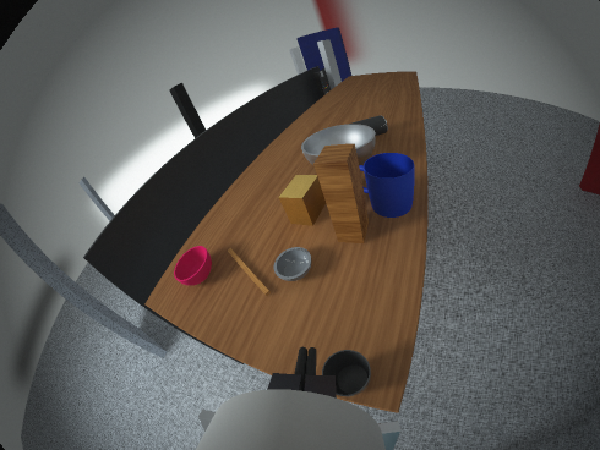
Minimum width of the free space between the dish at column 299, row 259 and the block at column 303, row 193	0.06 m
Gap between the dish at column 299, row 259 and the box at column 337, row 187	0.05 m
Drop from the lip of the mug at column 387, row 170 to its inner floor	0.08 m
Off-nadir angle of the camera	50°
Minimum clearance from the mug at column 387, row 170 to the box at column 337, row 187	0.02 m
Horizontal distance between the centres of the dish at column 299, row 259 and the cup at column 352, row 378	0.18 m
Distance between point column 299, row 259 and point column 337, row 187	0.13 m
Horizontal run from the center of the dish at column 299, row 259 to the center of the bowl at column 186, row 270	0.20 m
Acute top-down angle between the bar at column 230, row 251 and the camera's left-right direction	50°
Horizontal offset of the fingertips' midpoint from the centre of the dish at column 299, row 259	0.17 m
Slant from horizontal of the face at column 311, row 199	90°
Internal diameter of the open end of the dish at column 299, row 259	0.05 m
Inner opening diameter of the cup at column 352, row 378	0.04 m
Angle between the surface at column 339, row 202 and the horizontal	90°
